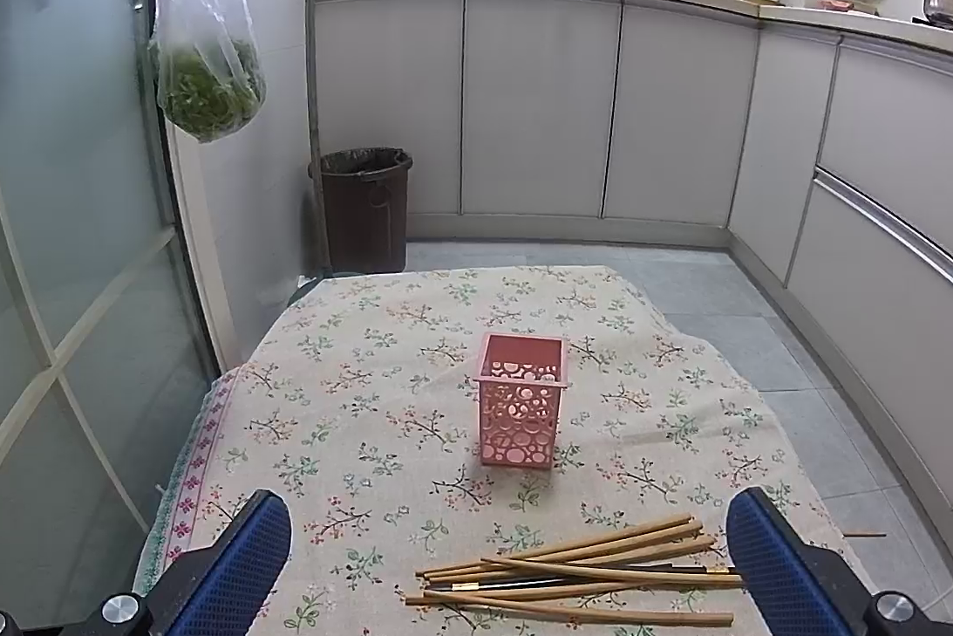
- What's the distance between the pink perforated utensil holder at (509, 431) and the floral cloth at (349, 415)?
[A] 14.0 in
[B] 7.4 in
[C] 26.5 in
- B
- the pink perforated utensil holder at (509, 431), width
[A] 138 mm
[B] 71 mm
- B
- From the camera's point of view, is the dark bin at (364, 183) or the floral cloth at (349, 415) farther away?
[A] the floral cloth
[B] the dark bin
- B
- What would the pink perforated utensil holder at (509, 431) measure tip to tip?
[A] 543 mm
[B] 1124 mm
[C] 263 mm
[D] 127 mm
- D
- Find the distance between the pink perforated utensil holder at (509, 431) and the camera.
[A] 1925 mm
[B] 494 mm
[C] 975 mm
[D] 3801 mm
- B
